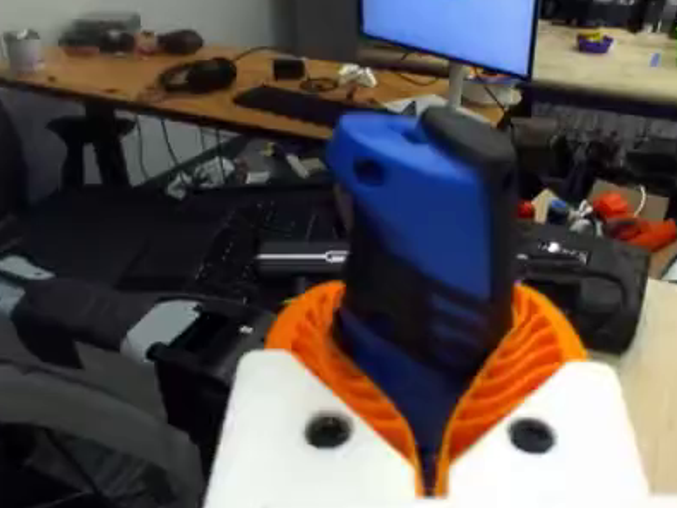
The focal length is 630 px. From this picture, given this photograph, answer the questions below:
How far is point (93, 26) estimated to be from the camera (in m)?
2.327

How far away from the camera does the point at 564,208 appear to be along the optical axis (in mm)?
1091

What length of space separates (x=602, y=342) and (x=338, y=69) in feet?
5.349

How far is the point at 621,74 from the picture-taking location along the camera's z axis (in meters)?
2.286

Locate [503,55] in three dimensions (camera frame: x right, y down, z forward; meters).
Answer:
(0.394, -0.474, 1.469)

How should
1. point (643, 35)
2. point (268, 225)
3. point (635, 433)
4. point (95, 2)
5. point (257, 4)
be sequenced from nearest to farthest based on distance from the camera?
point (635, 433), point (268, 225), point (95, 2), point (643, 35), point (257, 4)

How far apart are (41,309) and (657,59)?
8.824 ft

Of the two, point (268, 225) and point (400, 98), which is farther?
point (400, 98)

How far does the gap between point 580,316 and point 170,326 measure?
1.474 ft

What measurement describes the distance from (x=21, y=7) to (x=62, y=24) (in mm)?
169

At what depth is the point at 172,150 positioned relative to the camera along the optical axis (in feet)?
10.607

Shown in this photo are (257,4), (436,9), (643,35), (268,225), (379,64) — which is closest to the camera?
(268,225)

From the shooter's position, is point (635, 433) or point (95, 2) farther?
point (95, 2)

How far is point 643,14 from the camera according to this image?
13.775 feet

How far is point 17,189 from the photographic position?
1957 millimetres

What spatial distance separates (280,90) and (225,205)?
0.945 meters

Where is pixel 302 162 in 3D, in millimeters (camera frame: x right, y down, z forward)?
(-181, -481, 3333)

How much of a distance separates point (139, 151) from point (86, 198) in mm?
1074

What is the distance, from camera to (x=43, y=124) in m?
2.295

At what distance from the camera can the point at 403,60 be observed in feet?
7.453

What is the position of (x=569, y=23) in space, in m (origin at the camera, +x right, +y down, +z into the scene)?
(1.125, -1.124, 2.957)

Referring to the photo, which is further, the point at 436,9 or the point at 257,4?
the point at 257,4

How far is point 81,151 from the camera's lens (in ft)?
6.795
